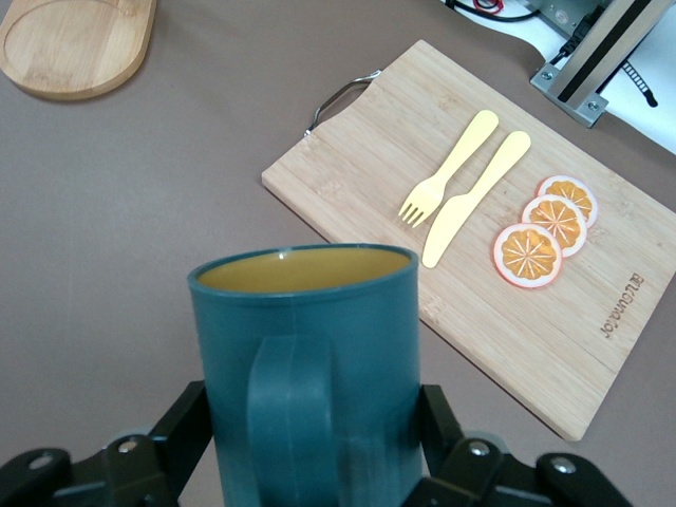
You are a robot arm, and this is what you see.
### distance from camera to the spot at pixel 496,435?
approx. 30.8 cm

### For this photo, is the spot at pixel 18,393 or the spot at pixel 169,198 closer to the camera?
the spot at pixel 18,393

### In this picture, how far from the camera is the spot at pixel 195,17?
approx. 44.4 cm

### how far away is the spot at pixel 125,208 from the camera in this shot
approx. 35.3 cm

